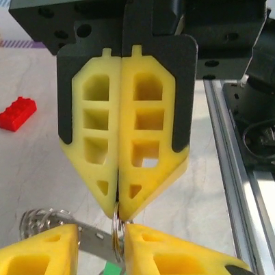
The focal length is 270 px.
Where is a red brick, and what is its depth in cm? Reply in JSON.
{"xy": [16, 113], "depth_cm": 41.9}
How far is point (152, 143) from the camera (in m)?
0.097
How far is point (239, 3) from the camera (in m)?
0.106
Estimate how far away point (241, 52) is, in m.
0.122
